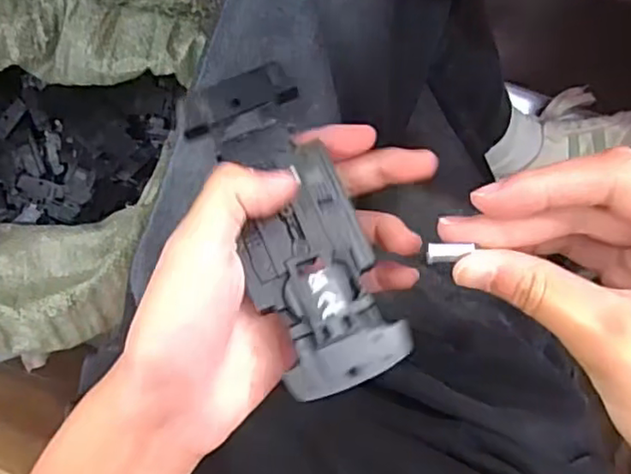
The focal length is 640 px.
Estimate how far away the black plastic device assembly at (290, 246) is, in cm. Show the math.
Endpoints: (233, 77), (359, 385)
True span ≈ 12.7 cm
Apparent span = √((359 - 233)² + (385 - 77)²) = 333 px
Depth = focal length · true span / apparent span = 640 · 12.7 / 333 = 24.4 cm
